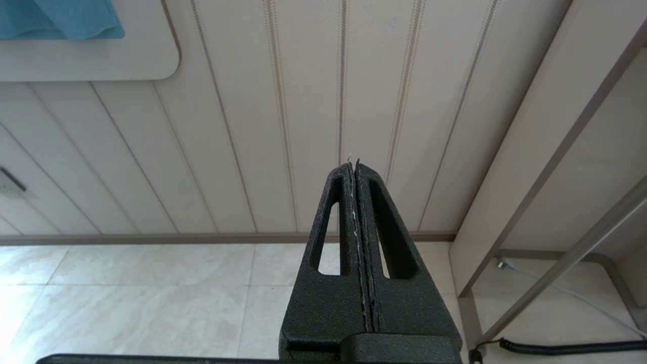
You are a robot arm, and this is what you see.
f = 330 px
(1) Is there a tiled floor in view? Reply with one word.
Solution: Yes
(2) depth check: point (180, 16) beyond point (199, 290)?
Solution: no
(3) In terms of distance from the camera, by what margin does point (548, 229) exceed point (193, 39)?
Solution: approximately 13.2 inches
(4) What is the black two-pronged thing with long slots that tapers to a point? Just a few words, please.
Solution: The gripper's closed fingers
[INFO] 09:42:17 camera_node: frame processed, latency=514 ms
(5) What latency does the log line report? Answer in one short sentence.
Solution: The reported latency is 514 ms.
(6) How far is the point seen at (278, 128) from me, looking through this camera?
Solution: approximately 29.1 inches
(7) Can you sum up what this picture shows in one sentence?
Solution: A closed black gripper points toward a pale panelled wall and a light tiled floor, with part of a white surface holding something blue at the upper left and a metal frame at the right.
